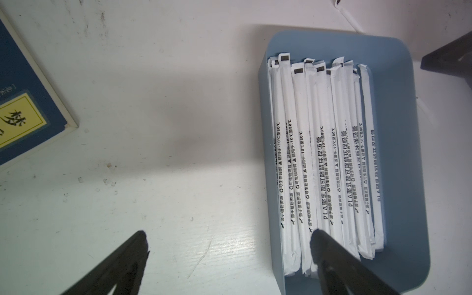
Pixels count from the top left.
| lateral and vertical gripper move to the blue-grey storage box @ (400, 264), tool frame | right 21.1 cm, down 13.2 cm |
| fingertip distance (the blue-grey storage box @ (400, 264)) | 25.5 cm |
